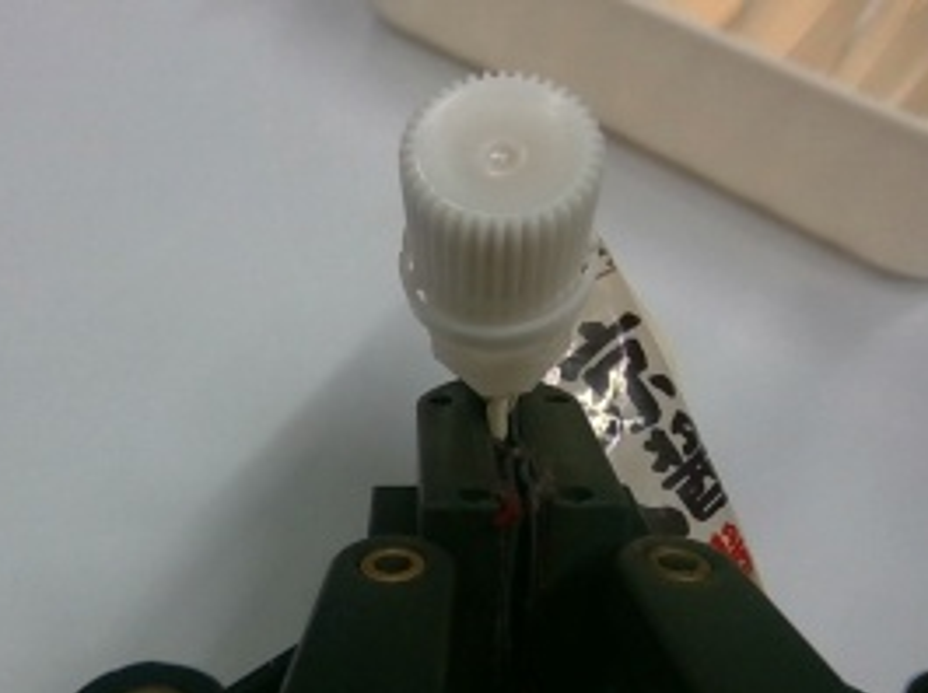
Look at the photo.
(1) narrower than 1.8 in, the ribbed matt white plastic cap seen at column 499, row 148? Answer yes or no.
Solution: yes
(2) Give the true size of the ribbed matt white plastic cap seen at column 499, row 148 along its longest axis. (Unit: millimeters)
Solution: 38 mm
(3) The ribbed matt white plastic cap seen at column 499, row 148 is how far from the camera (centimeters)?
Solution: 8.0 cm
